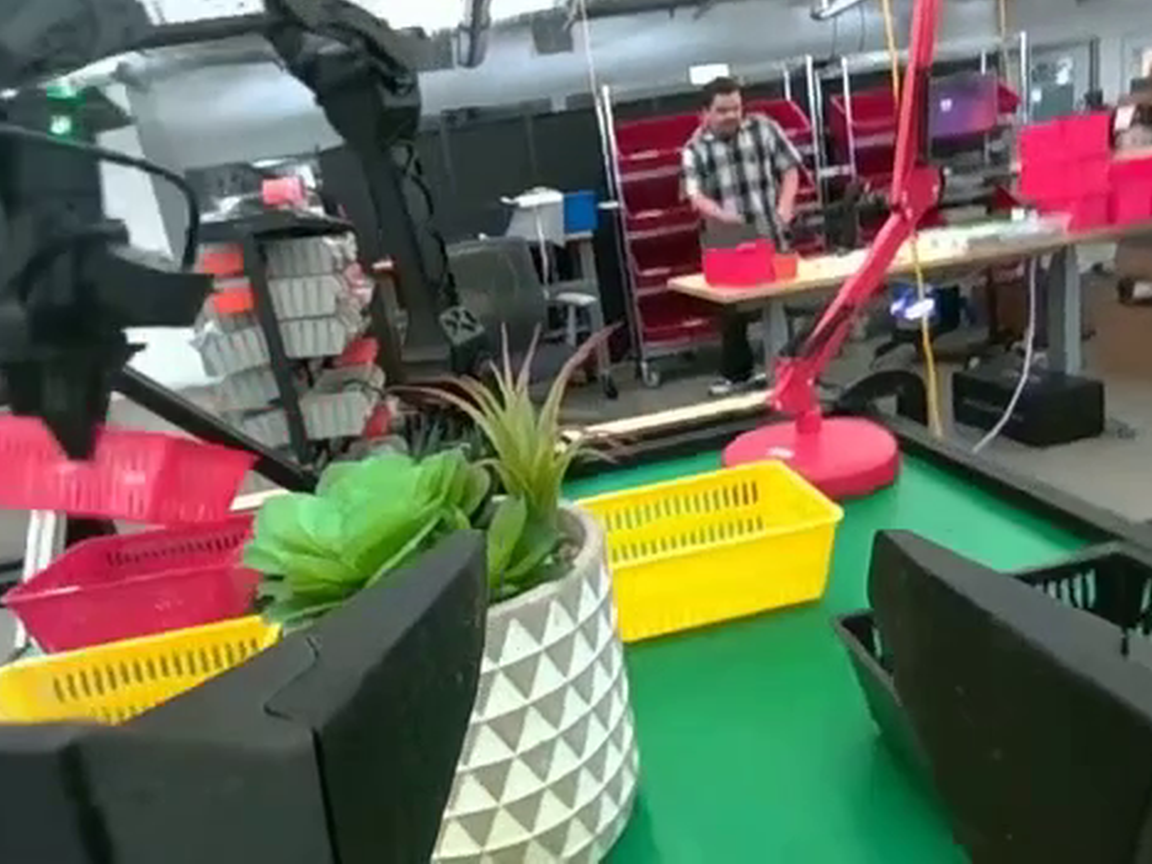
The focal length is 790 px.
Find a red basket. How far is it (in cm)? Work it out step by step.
Pixel: (158, 478)
Opposite edges: (97, 515), (106, 429)
Span in pixels = √((106 − 97)² + (515 − 429)²) = 86 px
True span ≈ 5.8 cm
Depth = focal length × true span / span in pixels = 790 × 5.8 / 86 = 53.3 cm
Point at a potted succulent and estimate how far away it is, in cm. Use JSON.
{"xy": [545, 774], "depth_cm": 29.2}
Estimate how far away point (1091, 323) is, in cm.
379.1
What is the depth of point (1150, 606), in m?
0.370
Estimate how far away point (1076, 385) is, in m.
3.178
